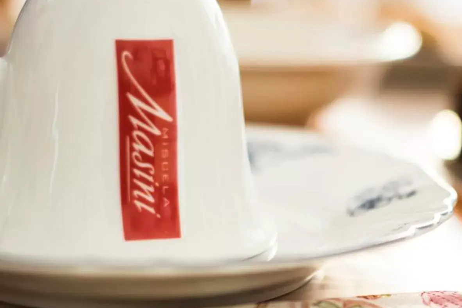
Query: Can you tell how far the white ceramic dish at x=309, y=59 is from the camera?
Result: ~62.7 cm
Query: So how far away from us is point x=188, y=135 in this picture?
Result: ~44.3 cm
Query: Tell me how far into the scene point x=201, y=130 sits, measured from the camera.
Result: ~44.5 cm
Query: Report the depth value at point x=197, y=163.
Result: ~44.5 cm
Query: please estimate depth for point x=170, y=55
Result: ~43.7 cm
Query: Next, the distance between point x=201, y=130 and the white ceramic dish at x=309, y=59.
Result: ~18.7 cm
